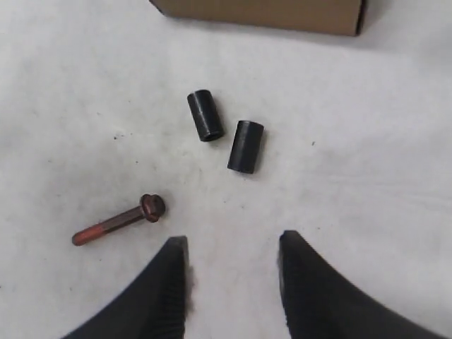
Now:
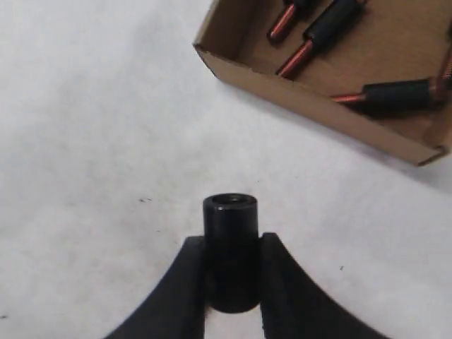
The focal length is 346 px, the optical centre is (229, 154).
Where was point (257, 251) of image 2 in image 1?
on the gripper
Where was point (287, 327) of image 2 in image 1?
on the gripper
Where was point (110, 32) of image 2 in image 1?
out of view
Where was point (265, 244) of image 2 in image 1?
on the gripper
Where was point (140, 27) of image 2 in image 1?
out of view
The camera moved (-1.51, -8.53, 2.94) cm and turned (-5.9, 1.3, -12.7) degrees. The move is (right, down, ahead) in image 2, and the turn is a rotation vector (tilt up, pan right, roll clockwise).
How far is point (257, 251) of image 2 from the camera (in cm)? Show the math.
In image 1: it moves with the camera, so can't triangulate
Depth: about 10.3 cm
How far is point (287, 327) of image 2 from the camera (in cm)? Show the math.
In image 1: it moves with the camera, so can't triangulate
Depth: about 6.7 cm
